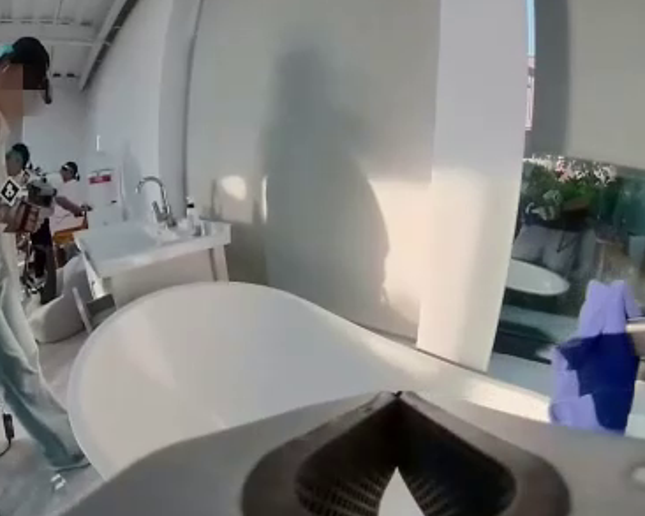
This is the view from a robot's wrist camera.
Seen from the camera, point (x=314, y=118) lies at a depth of 0.894 meters.
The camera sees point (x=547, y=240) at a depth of 0.573 meters.
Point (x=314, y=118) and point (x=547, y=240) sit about 0.857 meters from each other.
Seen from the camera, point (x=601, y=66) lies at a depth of 0.341 meters.
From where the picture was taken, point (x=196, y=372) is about 0.759 meters away.
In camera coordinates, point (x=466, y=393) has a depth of 0.571 meters.
